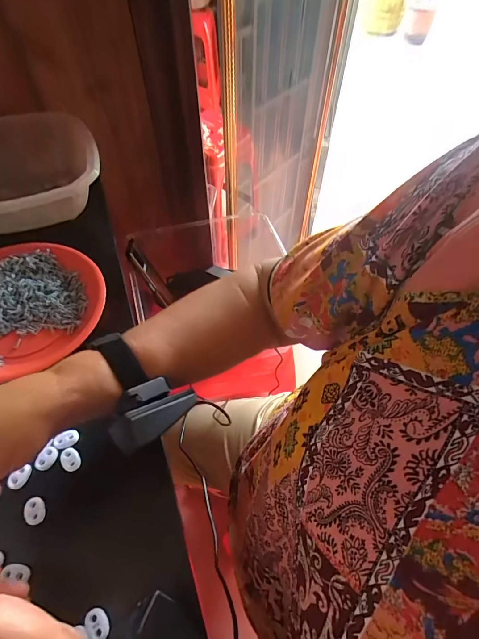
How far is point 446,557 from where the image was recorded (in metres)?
0.148

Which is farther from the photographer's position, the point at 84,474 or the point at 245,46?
the point at 245,46

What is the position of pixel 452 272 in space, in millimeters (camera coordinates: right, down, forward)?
(109, -21, 177)

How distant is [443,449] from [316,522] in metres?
0.095

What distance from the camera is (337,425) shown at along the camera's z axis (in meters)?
0.213

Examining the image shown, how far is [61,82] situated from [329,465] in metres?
0.666

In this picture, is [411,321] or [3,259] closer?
[411,321]

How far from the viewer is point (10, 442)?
0.225 metres

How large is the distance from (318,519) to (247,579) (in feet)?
0.692

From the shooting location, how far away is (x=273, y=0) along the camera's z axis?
24.14 inches

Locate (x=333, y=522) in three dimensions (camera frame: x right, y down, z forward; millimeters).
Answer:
(58, 126, 196)

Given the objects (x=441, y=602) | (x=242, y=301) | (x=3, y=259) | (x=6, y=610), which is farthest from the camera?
(x=3, y=259)

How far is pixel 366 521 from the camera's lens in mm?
181

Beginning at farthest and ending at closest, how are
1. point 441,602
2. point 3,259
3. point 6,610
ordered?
1. point 3,259
2. point 6,610
3. point 441,602

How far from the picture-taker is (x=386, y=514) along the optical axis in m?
0.173

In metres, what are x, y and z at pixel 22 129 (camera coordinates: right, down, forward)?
(-0.314, -0.267, 0.569)

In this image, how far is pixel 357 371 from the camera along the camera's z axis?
0.217m

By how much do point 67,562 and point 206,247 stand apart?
72.0 cm

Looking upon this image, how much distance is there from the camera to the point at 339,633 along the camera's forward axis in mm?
170

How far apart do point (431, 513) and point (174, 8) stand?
62.7cm

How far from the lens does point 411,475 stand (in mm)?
171

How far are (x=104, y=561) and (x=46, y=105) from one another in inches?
24.78

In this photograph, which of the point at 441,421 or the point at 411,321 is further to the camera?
the point at 411,321
